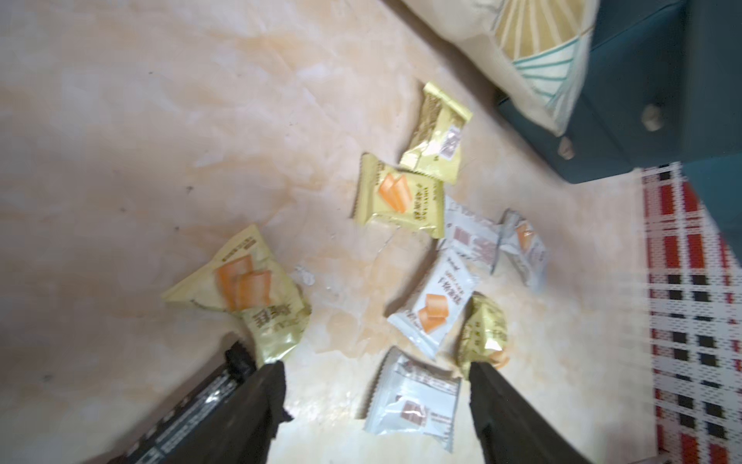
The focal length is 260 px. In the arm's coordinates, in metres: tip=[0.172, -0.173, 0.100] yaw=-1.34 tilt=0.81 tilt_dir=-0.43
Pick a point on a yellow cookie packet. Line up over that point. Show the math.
Yellow cookie packet: pixel (483, 343)
Going straight down, the gripper lands at: (299, 328)
Offset right in the image ≈ 0.156 m
Offset up in the image ≈ -0.026 m
Image right, in the arm's axes = (cos(yaw), sin(yaw)) = (cos(-1.34), sin(-1.34)) = (0.229, -0.973)
Image up, in the arm's axes = (-sin(yaw), cos(yaw)) = (0.973, 0.229)
Move = offset right * image right + offset up * image up = 0.156 * (0.229, -0.973) + (-0.026) * (0.973, 0.229) = (0.010, -0.158) m
Goal = tip + move = (0.172, -0.173) + (0.010, -0.158) = (0.182, -0.331) m
Length of the move = sqrt(0.010^2 + (-0.158)^2) = 0.158 m
Lined up before moving (within 0.02 m)? 0.158 >= 0.02, so no
